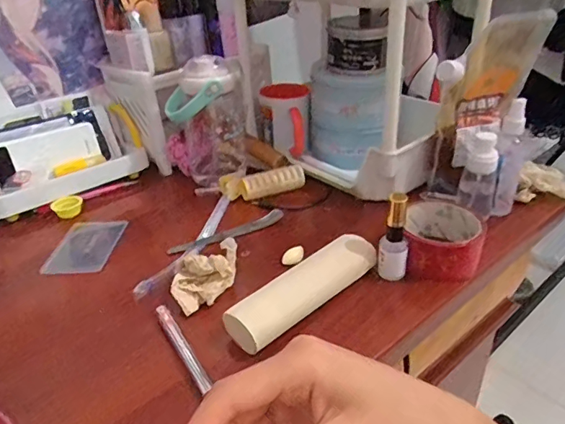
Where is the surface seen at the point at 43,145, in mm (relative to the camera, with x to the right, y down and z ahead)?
(-335, -94, 659)

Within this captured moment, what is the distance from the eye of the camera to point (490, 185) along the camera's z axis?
551 mm

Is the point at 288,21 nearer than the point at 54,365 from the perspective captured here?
No

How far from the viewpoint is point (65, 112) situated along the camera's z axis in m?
0.718

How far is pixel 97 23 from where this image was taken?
0.703m

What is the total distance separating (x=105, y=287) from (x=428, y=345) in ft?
1.716

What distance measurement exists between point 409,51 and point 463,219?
342 mm

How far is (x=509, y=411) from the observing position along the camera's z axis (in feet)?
4.171

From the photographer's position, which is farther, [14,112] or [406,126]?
[406,126]

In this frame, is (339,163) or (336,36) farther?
(339,163)

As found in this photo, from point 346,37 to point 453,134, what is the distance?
0.615ft

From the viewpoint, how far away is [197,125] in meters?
0.647

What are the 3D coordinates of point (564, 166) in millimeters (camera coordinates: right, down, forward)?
(958, -153, 1593)

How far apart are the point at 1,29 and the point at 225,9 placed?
309 millimetres

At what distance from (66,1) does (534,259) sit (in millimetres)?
1605

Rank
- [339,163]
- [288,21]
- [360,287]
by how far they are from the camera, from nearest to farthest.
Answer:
[360,287] < [339,163] < [288,21]

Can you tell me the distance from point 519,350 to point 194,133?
124.7cm

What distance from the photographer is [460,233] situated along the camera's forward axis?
0.527m

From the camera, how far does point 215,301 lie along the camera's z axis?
18.28 inches

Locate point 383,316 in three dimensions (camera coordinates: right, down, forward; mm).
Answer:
(107, 111, 497)

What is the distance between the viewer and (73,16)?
684mm

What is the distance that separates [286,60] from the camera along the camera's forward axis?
1059mm

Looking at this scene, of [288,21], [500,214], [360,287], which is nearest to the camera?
[360,287]
